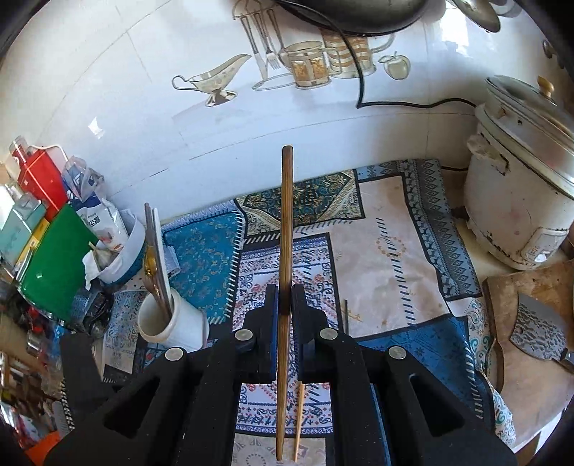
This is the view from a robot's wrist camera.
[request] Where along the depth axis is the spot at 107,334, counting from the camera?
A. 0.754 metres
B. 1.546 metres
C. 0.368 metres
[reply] C
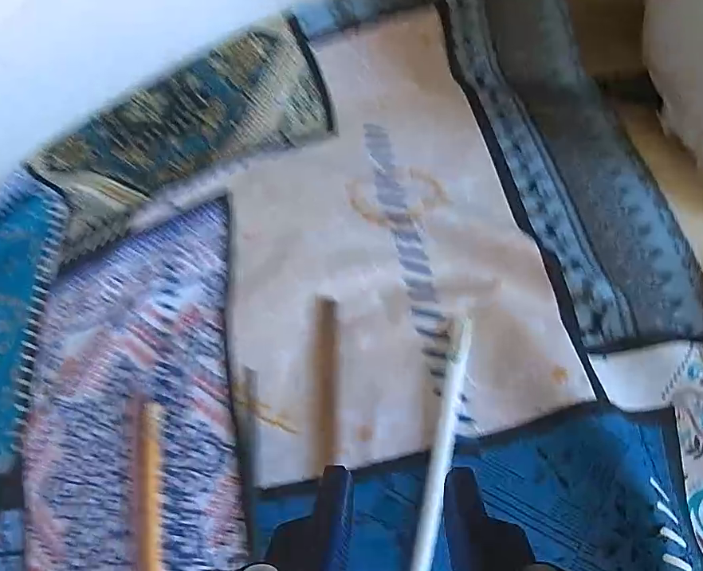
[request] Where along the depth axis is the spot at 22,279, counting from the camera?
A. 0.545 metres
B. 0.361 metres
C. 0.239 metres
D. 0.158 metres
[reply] B
